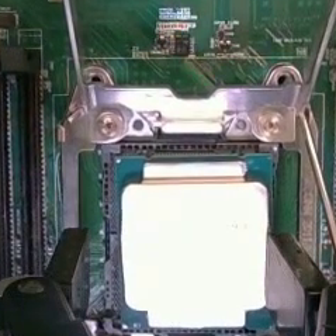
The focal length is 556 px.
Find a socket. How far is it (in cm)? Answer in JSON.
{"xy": [113, 218], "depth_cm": 16.3}
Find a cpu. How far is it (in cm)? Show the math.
Location: (193, 252)
Endpoints: (193, 183), (193, 328)
Size in pixels = 328 - 183 = 145 px
Real size ~ 4.3 cm
Distance = focal length * real size / size in pixels = 556 * 4.3 / 145 = 16.5 cm
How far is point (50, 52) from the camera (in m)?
0.17
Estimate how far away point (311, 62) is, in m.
0.15
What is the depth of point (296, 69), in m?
0.16
